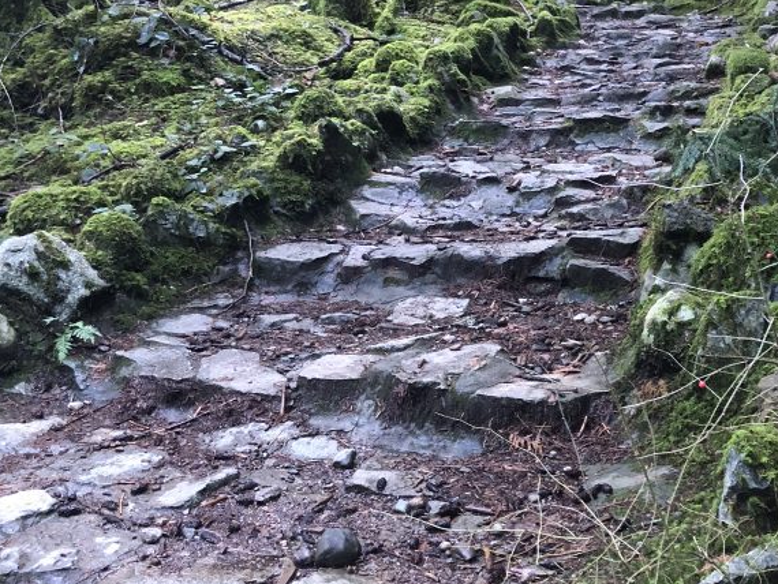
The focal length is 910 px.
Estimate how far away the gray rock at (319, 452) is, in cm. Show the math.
Opposite edges: (285, 445), (356, 455)
True size: about 33.9 cm
Size in pixels = sqrt((356 - 285)^2 + (455 - 445)^2) = 72 px
Depth = focal length * true size / size in pixels = 910 * 33.9 / 72 = 428.5 cm
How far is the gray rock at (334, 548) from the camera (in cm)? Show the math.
Opposite edges: (312, 552), (362, 552)
True size: about 18.7 cm
Size in pixels = 362 - 312 = 50 px
Depth = focal length * true size / size in pixels = 910 * 18.7 / 50 = 340.3 cm
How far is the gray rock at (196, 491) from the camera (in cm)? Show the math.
Opposite edges: (158, 508), (235, 467)
True size: about 38.6 cm
Size in pixels = sqrt((235 - 158)^2 + (508 - 467)^2) = 87 px
Depth = focal length * true size / size in pixels = 910 * 38.6 / 87 = 403.7 cm
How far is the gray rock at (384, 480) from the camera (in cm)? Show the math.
Opposite edges: (347, 478), (413, 485)
True size: about 28.7 cm
Size in pixels = sqrt((413 - 347)^2 + (485 - 478)^2) = 66 px
Depth = focal length * true size / size in pixels = 910 * 28.7 / 66 = 395.7 cm
